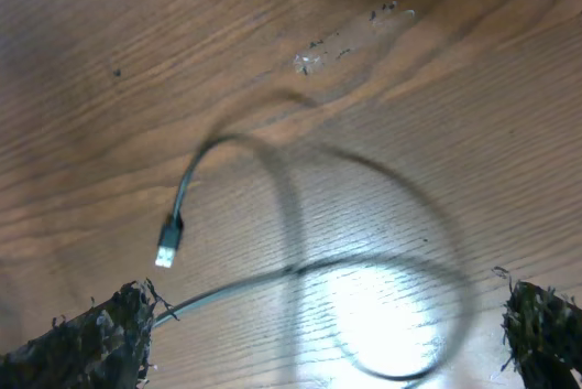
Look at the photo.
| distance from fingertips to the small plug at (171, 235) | 21cm |
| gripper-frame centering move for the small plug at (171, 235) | 12cm to the left / 8cm down |
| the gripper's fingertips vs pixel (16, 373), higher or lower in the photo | higher |
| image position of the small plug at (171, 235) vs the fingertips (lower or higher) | higher |
